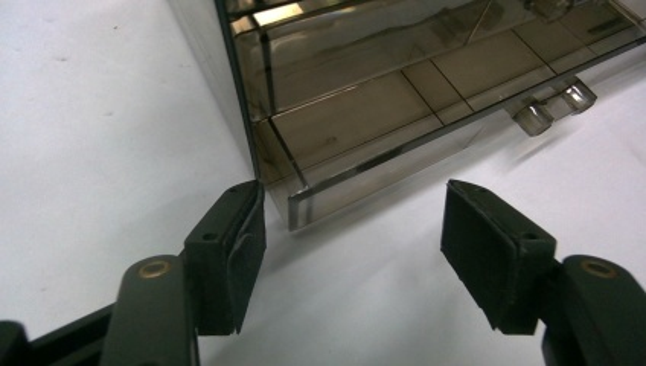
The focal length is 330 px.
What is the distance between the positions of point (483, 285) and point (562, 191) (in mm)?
92

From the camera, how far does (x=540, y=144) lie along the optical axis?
0.15m

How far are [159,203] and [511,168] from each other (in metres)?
0.14

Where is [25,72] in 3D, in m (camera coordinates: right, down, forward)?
(-0.127, -0.047, 0.140)

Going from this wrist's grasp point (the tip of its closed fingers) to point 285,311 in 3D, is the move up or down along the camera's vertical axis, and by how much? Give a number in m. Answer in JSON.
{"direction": "down", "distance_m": 0.035}

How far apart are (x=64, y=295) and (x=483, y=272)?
12.4cm

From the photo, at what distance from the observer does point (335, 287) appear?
11.4 cm

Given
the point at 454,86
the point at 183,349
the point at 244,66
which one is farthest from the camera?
the point at 454,86

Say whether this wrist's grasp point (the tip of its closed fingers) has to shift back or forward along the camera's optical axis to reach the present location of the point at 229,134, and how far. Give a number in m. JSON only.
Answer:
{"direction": "forward", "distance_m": 0.022}

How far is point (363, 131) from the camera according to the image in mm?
141

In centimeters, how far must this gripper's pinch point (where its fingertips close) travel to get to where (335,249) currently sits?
1.8

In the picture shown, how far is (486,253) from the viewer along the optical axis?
73 millimetres

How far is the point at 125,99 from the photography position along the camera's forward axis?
138 millimetres

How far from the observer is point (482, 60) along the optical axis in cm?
16.4

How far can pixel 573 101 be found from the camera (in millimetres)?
130

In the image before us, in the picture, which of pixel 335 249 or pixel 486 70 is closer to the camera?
pixel 335 249

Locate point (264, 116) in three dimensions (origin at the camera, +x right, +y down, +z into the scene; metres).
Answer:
(-0.016, -0.019, 0.092)

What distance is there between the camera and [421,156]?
105mm

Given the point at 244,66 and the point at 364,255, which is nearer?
the point at 244,66

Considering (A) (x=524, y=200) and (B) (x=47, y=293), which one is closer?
(B) (x=47, y=293)

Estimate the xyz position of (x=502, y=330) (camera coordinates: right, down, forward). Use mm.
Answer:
(38, 31, 69)

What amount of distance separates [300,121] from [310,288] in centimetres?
6.8

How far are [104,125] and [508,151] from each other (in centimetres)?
16.9

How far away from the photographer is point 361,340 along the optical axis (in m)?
0.11

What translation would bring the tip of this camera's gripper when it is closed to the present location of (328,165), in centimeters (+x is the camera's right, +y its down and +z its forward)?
(-0.8, -1.5, 1.9)

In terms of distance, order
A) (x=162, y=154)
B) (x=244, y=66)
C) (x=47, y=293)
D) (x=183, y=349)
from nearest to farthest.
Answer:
(x=183, y=349), (x=244, y=66), (x=47, y=293), (x=162, y=154)

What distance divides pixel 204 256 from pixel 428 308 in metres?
0.08
